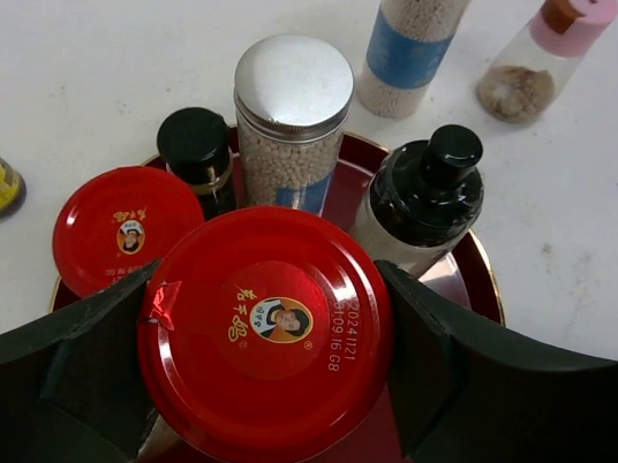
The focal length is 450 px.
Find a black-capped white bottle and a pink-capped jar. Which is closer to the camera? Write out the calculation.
Black-capped white bottle: at (421, 205), depth ≈ 23.0 cm
Pink-capped jar: at (533, 69), depth ≈ 34.8 cm
Compare the depths: 23.0 < 34.8
Answer: black-capped white bottle
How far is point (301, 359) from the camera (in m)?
0.111
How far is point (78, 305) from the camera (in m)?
0.102
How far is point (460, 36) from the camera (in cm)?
43.7
